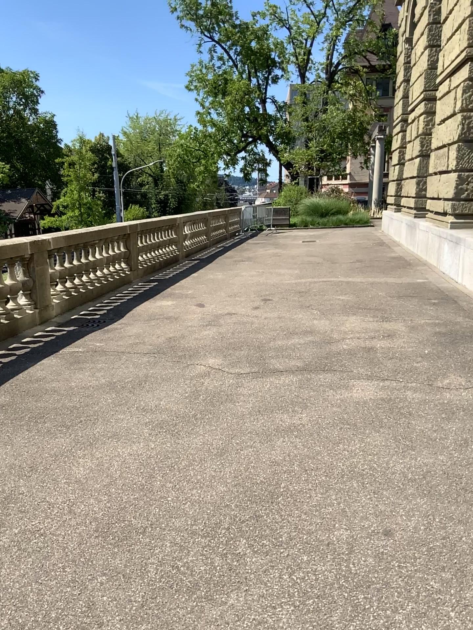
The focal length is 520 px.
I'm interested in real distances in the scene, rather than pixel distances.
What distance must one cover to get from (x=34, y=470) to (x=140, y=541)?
3.25 feet

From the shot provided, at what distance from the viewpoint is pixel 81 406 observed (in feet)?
12.7

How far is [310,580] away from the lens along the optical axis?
2027mm

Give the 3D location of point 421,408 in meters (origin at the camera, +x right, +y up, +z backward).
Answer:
(1.29, -0.70, -3.63)

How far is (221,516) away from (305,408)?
1.34 meters

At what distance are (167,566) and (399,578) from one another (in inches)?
36.1

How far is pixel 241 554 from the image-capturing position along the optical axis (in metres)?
2.19

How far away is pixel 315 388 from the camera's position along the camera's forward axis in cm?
400

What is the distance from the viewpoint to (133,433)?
3352mm

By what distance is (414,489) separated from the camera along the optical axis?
2.65 m

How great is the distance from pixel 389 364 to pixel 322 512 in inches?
89.8

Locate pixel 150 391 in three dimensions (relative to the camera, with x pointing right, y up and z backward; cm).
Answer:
(-66, -65, -407)

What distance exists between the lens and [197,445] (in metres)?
3.13

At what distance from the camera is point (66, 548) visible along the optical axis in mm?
2258

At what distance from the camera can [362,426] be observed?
3367mm

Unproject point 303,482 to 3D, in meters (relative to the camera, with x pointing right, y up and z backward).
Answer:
(0.35, -0.90, -2.72)

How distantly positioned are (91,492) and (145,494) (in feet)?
0.95
